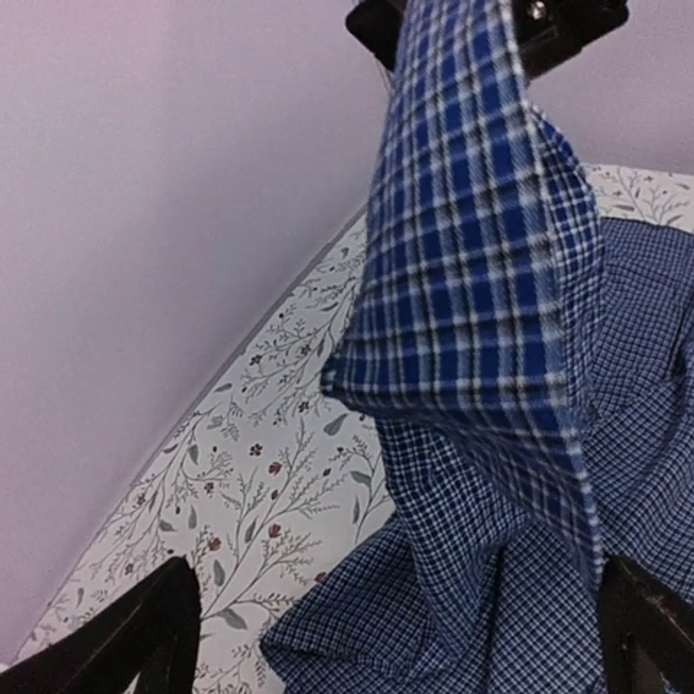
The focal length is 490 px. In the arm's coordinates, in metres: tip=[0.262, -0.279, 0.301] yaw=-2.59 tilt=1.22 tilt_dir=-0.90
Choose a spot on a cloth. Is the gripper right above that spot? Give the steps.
Cloth: at (496, 375)
Going straight down, the gripper lands at: (518, 674)
Error right in the image: about 0.028 m, after correcting for the viewing angle (in raw pixels, the point is left of the landing spot)
Error up in the image: about 0.022 m
Image right, in the arm's axes = (cos(yaw), sin(yaw)) = (cos(-2.59), sin(-2.59)) = (-0.852, -0.524)
Image up, in the arm's axes = (-sin(yaw), cos(yaw)) = (0.524, -0.852)
Move = error right * image right + error up * image up = 0.028 * (-0.852, -0.524) + 0.022 * (0.524, -0.852) = (-0.012, -0.033) m
New position = tip + move = (0.262, -0.279) + (-0.012, -0.033) = (0.250, -0.312) m
Length of the move = sqrt((-0.012)^2 + (-0.033)^2) = 0.035 m
Lined up (within 0.02 m)? 0.035 >= 0.02, so no
